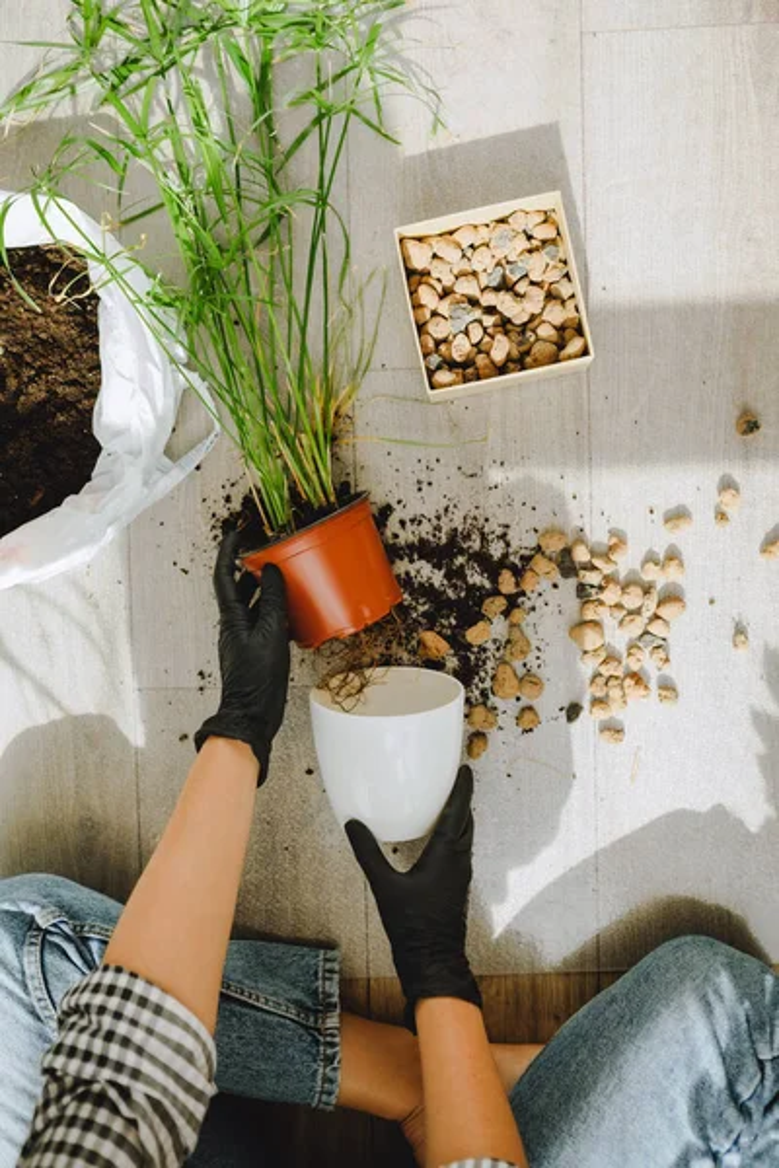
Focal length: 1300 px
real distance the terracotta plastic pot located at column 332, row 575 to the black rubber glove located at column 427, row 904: 0.254 meters
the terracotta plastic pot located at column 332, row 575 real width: 0.118 meters
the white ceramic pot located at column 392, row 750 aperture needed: 0.120 meters
